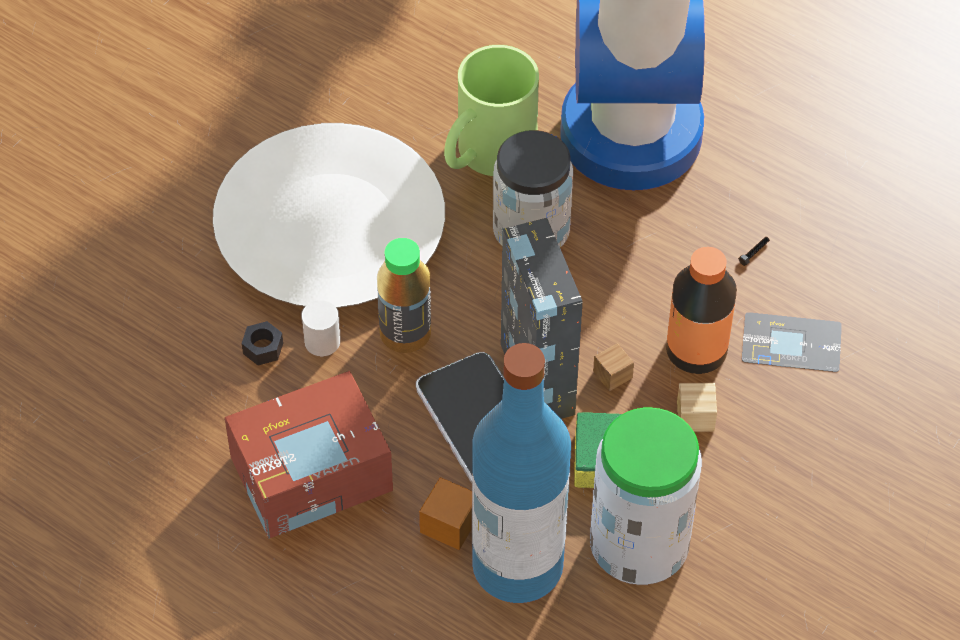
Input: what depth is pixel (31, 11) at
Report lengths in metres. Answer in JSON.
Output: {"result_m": 2.36}
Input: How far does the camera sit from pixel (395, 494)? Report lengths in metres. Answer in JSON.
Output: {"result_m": 2.04}
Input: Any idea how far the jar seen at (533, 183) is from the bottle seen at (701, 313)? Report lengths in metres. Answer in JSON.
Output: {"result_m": 0.19}
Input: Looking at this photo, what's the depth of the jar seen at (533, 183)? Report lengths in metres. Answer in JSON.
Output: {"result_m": 2.10}
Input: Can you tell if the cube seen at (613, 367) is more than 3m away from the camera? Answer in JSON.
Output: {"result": false}
